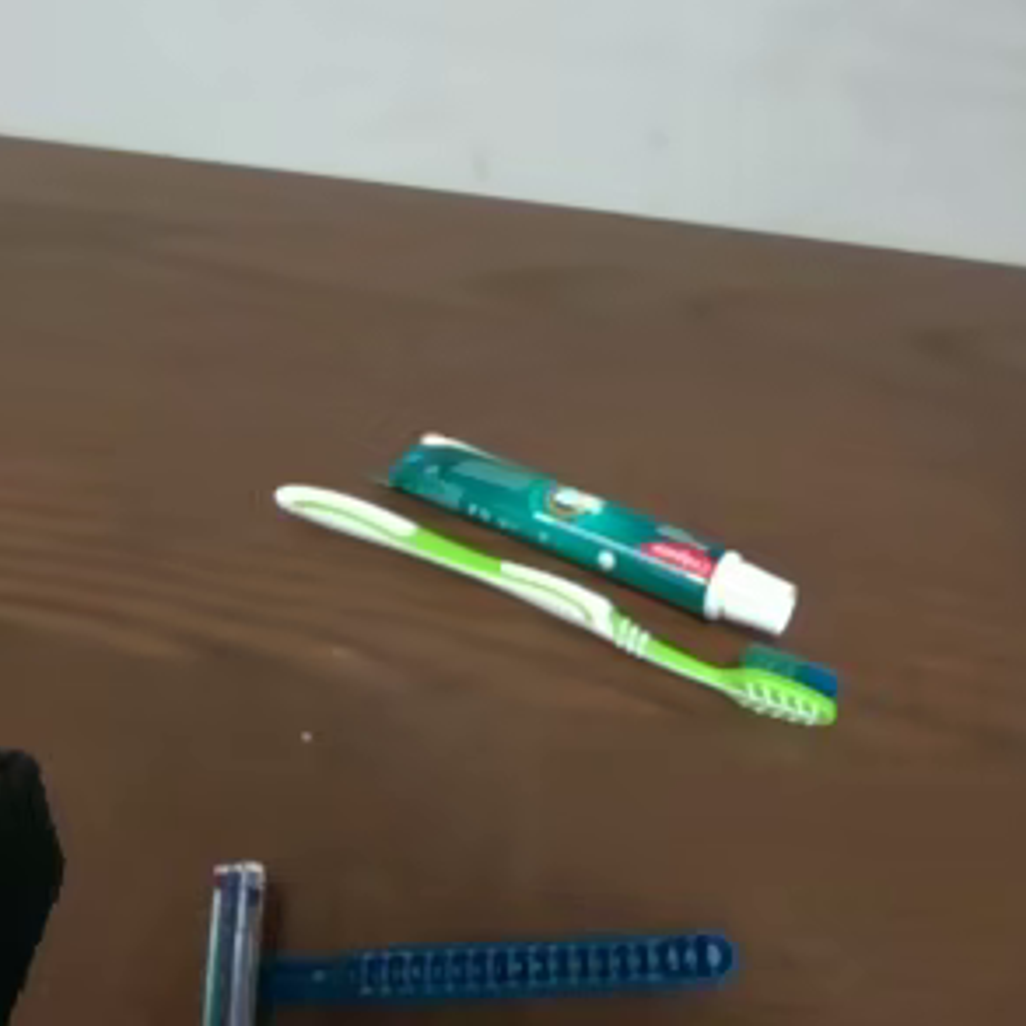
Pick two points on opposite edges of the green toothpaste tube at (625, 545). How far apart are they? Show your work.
Physical size ≈ 13.9 cm
Edge pixels: (408, 454), (789, 614)
Size in pixels = sqrt((789 - 408)^2 + (614 - 454)^2) = 413 px
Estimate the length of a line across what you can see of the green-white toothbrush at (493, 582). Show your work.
Physical size ≈ 18.2 cm
Edge pixels: (280, 505), (834, 705)
Size in pixels = sqrt((834 - 280)^2 + (705 - 505)^2) = 589 px
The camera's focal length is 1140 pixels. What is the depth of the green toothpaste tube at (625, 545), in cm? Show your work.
Depth = focal length * physical size / size in pixels = 1140 * 13.9 / 413 = 38.4 cm
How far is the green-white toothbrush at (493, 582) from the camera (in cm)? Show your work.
Depth = focal length * physical size / size in pixels = 1140 * 18.2 / 589 = 35.2 cm
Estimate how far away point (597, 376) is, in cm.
47.2
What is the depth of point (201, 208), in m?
0.56
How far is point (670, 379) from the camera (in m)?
0.48
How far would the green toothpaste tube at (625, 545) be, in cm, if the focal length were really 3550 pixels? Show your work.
Depth = focal length * physical size / size in pixels = 3550 * 13.9 / 413 = 119.5 cm
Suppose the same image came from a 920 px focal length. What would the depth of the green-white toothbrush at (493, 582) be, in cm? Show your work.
Depth = focal length * physical size / size in pixels = 920 * 18.2 / 589 = 28.4 cm
